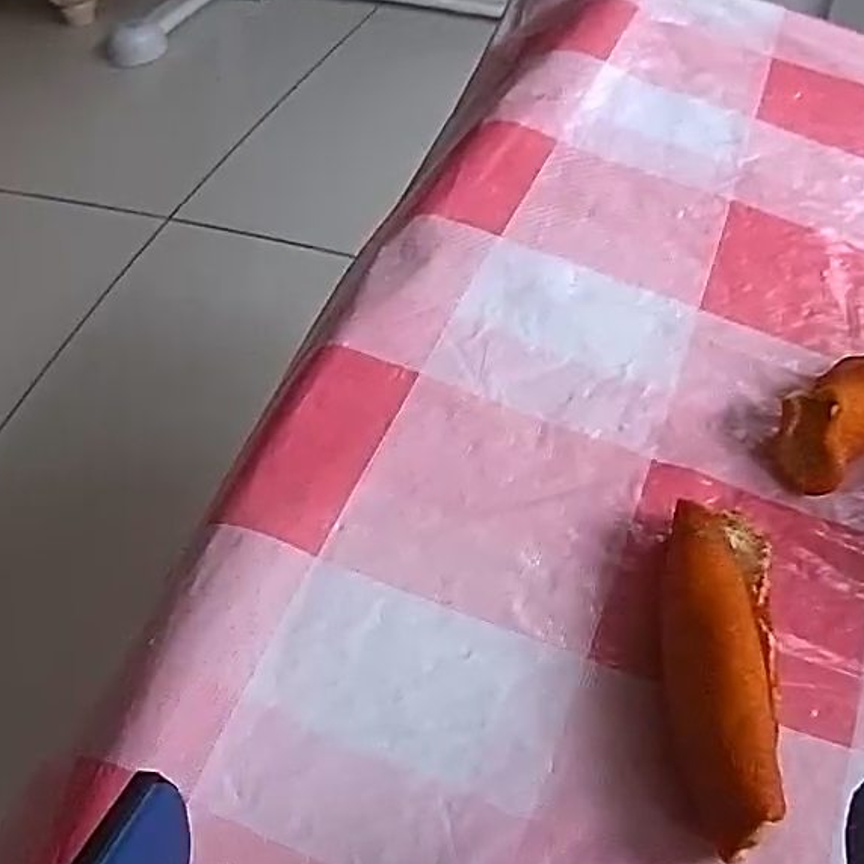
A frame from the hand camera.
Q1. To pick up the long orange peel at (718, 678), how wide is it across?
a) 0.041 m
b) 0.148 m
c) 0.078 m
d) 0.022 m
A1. d

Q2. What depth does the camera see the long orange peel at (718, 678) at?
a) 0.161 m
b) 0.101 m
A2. a

